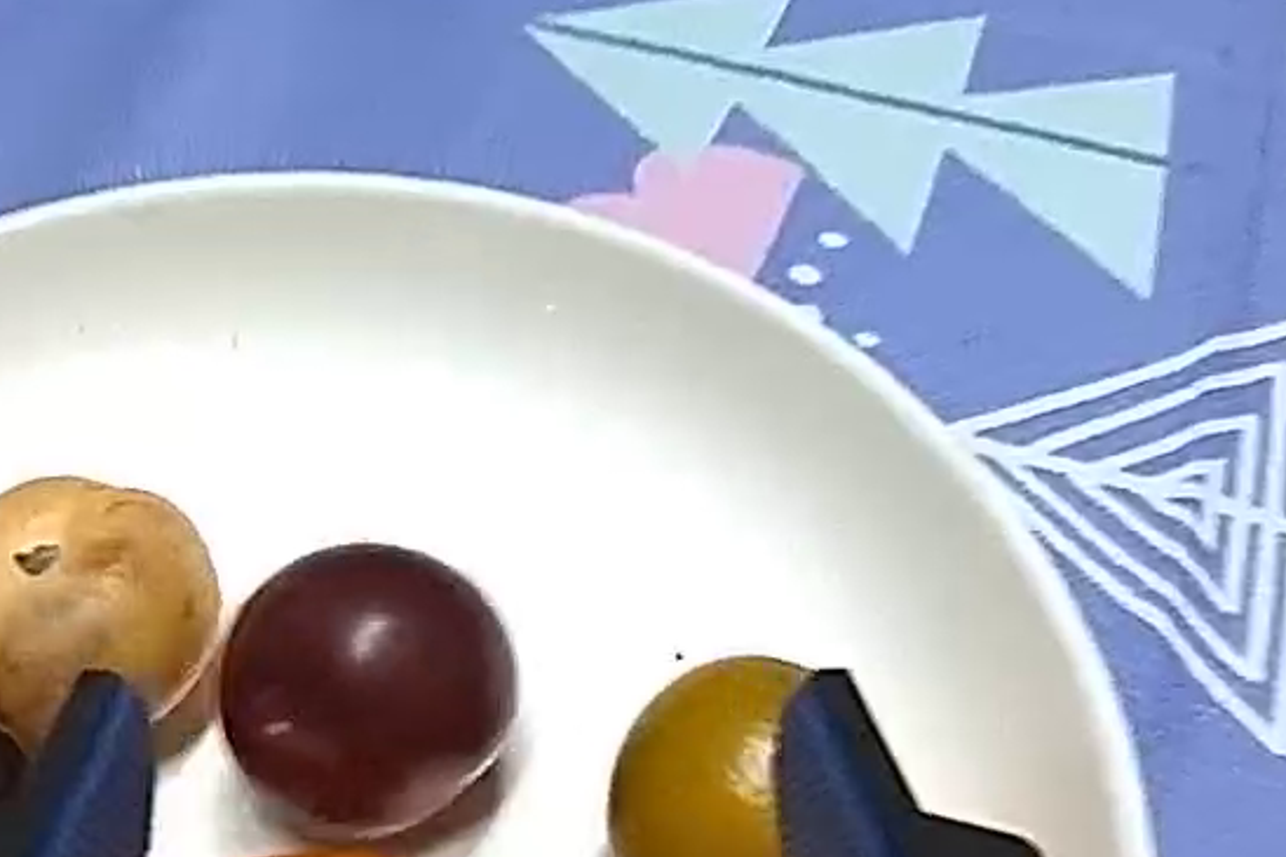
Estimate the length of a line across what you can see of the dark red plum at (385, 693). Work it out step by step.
True size ≈ 3.8 cm
Edge pixels: (217, 693), (517, 693)
Apparent size = 517 - 217 = 300 px
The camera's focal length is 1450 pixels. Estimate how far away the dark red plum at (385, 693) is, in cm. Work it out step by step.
Depth = focal length × true size / apparent size = 1450 × 3.8 / 300 = 18.4 cm
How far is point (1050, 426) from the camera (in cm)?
25.0
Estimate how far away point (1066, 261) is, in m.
0.283
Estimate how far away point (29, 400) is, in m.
0.257
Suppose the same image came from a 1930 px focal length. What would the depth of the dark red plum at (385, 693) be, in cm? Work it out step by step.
Depth = focal length × true size / apparent size = 1930 × 3.8 / 300 = 24.4 cm
